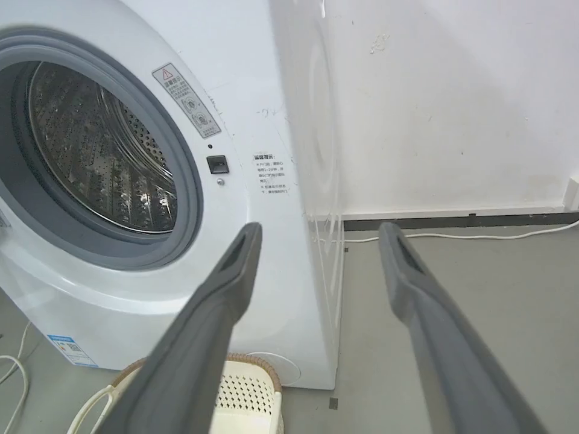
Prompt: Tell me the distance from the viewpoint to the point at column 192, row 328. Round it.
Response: About 7 cm

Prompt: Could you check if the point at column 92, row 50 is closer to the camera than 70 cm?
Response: Yes

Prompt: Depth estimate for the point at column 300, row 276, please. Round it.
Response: About 39 cm

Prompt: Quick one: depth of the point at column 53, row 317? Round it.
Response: About 59 cm

